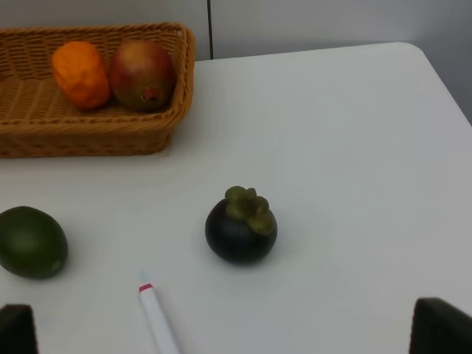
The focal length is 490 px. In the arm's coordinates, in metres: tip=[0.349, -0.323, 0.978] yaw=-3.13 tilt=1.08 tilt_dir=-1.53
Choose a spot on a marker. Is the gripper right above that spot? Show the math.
Marker: at (164, 328)
Spot straight below the gripper: below the picture
Error right in the picture ≈ -0.051 m
Error up in the picture ≈ 0.117 m
Picture right, in the arm's axes = (cos(yaw), sin(yaw)) = (cos(-3.13), sin(-3.13)) = (-1.000, -0.012)
Picture up, in the arm's axes = (-sin(yaw), cos(yaw)) = (0.012, -1.000)
Move = error right × picture right + error up × picture up = -0.051 × (-1.000, -0.012) + 0.117 × (0.012, -1.000) = (0.052, -0.116) m
New position = tip + move = (0.349, -0.323) + (0.052, -0.116) = (0.401, -0.439) m
Distance to move = √(0.052² + (-0.116)²) = 0.127 m
Lined up (within 0.02 m)? 0.127 ≥ 0.02, so no
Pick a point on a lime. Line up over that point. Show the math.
Lime: at (29, 240)
Spot straight below the gripper: below the picture
Error right in the picture ≈ -0.161 m
Error up in the picture ≈ 0.182 m
Picture right, in the arm's axes = (cos(yaw), sin(yaw)) = (cos(-3.13), sin(-3.13)) = (-1.000, -0.012)
Picture up, in the arm's axes = (-sin(yaw), cos(yaw)) = (0.012, -1.000)
Move = error right × picture right + error up × picture up = -0.161 × (-1.000, -0.012) + 0.182 × (0.012, -1.000) = (0.163, -0.180) m
New position = tip + move = (0.349, -0.323) + (0.163, -0.180) = (0.512, -0.503) m
Distance to move = √(0.163² + (-0.180)²) = 0.243 m
Lined up already (within 0.02 m)? 0.243 ≥ 0.02, so no
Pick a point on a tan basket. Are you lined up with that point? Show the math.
Tan basket: at (69, 137)
Spot straight below the gripper: below the picture
Error right in the picture ≈ -0.155 m
Error up in the picture ≈ 0.318 m
Picture right, in the arm's axes = (cos(yaw), sin(yaw)) = (cos(-3.13), sin(-3.13)) = (-1.000, -0.012)
Picture up, in the arm's axes = (-sin(yaw), cos(yaw)) = (0.012, -1.000)
Move = error right × picture right + error up × picture up = -0.155 × (-1.000, -0.012) + 0.318 × (0.012, -1.000) = (0.159, -0.316) m
New position = tip + move = (0.349, -0.323) + (0.159, -0.316) = (0.508, -0.639) m
Distance to move = √(0.159² + (-0.316)²) = 0.354 m
Lined up (within 0.02 m)? 0.354 ≥ 0.02, so no
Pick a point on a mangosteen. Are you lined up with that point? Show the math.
Mangosteen: at (242, 226)
Spot straight below the gripper: below the picture
Error right in the picture ≈ 0.013 m
Error up in the picture ≈ 0.187 m
Picture right, in the arm's axes = (cos(yaw), sin(yaw)) = (cos(-3.13), sin(-3.13)) = (-1.000, -0.012)
Picture up, in the arm's axes = (-sin(yaw), cos(yaw)) = (0.012, -1.000)
Move = error right × picture right + error up × picture up = 0.013 × (-1.000, -0.012) + 0.187 × (0.012, -1.000) = (-0.011, -0.187) m
New position = tip + move = (0.349, -0.323) + (-0.011, -0.187) = (0.338, -0.510) m
Distance to move = √((-0.011)² + (-0.187)²) = 0.187 m
Lined up (within 0.02 m)? 0.187 ≥ 0.02, so no
